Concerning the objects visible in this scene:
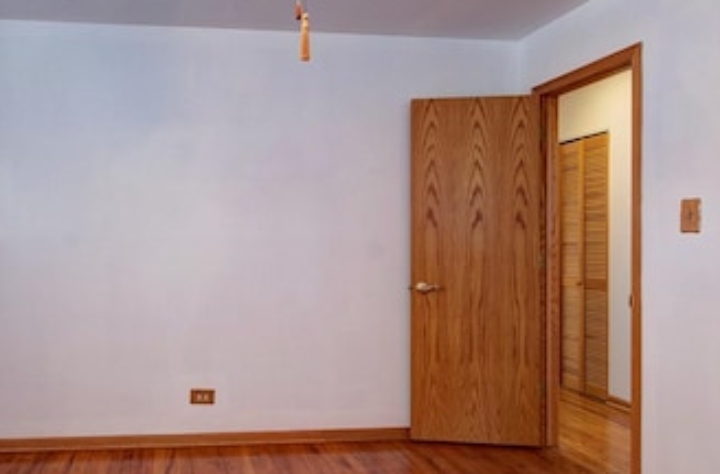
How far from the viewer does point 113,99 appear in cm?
305

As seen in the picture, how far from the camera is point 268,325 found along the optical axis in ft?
11.0

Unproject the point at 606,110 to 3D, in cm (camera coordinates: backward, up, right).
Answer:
(-483, 99, 182)

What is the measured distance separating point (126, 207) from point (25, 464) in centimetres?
158

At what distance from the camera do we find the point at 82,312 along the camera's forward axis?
298cm

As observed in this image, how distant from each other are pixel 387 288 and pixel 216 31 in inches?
77.3

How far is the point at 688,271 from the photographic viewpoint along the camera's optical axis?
2.83 metres

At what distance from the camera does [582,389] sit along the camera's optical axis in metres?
5.01

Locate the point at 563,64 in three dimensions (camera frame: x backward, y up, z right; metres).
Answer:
(-3.53, 1.01, 1.11)

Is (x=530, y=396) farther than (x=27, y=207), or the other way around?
(x=530, y=396)

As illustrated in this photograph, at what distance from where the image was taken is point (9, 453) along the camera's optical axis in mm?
2796

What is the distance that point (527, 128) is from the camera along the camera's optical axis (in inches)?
143

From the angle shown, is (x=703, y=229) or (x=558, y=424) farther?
(x=558, y=424)

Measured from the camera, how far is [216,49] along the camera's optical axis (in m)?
3.27

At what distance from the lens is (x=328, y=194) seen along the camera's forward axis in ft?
11.5

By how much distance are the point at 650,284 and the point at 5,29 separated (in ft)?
12.3

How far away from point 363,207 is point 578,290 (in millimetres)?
2410

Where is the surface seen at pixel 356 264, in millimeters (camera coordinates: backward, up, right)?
(-3578, -177, -72)

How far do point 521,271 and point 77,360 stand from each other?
2.76m

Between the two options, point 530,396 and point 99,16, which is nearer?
point 99,16

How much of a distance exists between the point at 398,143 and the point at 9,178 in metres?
2.45
